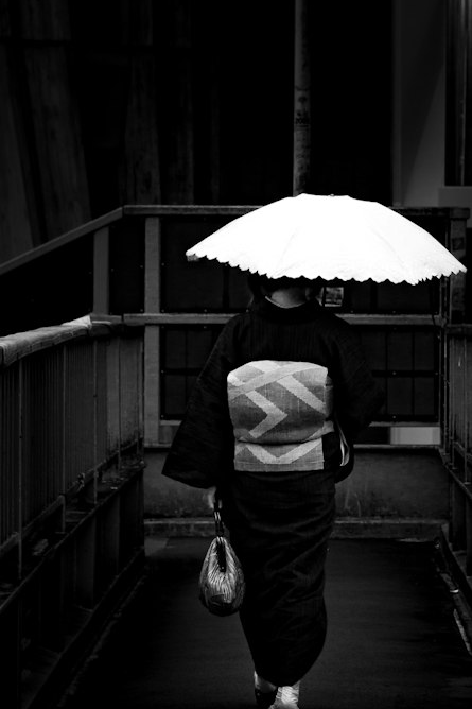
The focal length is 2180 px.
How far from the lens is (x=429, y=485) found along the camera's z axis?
1404cm

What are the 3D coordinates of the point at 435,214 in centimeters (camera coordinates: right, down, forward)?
(129, -90, 1413)

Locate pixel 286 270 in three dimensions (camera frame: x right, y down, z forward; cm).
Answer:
(18, -30, 789)

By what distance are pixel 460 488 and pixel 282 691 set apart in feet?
12.9

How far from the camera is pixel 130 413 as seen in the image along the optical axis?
12.4 meters

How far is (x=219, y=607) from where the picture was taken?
310 inches

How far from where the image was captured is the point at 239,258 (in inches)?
316

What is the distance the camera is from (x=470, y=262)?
84.7 ft

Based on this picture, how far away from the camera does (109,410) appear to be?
1133 centimetres

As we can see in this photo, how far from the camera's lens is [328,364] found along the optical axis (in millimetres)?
8056

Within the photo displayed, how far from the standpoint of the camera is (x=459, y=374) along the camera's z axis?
41.2 feet

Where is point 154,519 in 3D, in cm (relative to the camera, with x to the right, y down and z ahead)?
(-53, 106, 1401)

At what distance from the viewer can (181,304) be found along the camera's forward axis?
14459 millimetres
